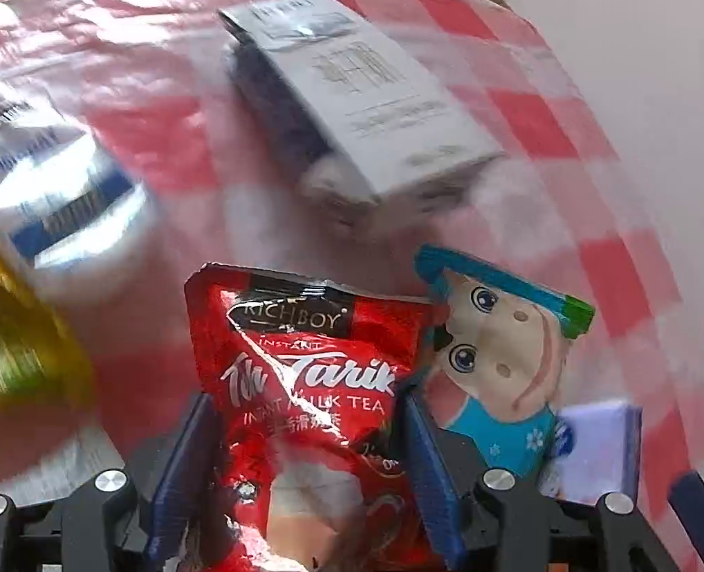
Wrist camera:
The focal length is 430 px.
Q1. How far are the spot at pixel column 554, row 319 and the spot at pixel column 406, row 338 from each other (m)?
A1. 0.06 m

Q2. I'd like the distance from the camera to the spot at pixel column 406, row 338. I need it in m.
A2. 0.12 m

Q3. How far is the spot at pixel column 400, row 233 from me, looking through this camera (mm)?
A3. 178 mm

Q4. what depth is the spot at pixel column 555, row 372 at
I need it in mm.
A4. 131 mm

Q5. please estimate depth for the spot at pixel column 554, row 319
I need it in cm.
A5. 14 cm

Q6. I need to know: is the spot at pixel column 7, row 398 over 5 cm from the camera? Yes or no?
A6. Yes

